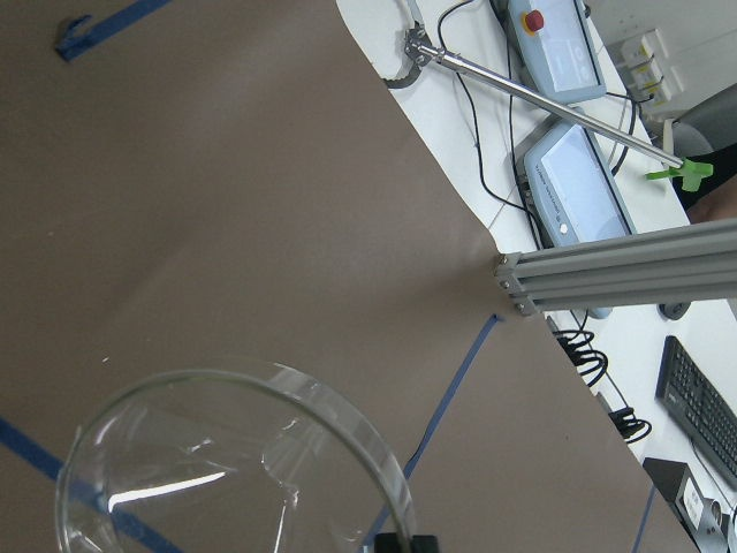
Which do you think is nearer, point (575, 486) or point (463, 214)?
point (463, 214)

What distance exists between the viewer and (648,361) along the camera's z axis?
3.244ft

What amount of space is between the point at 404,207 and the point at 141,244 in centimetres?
23.5

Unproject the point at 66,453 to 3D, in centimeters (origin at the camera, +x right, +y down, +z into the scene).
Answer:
(-17.1, 9.9, 30.2)

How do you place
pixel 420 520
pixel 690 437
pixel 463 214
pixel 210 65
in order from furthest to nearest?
pixel 690 437, pixel 463 214, pixel 420 520, pixel 210 65

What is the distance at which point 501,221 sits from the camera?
75.0 centimetres

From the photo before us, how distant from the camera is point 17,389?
0.954ft

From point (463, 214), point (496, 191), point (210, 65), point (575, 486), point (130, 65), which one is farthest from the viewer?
point (496, 191)

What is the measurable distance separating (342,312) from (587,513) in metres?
0.41

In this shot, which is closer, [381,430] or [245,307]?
[245,307]

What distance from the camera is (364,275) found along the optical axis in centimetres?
45.1

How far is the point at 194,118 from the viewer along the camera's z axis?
37.1cm

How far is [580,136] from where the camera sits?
859 millimetres

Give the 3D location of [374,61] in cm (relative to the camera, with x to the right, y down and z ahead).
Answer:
(0.7, -25.6, 63.0)

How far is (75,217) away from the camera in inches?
12.52

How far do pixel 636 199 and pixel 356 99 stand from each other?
30.31 inches

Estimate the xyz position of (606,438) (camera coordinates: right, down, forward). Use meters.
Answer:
(0.295, 0.198, 0.663)

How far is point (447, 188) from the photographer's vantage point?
0.53 metres

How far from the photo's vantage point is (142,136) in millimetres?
348

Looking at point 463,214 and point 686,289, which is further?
point 463,214

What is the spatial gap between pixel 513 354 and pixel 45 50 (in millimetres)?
476

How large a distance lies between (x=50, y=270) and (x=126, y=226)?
0.166 ft

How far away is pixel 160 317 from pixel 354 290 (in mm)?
158
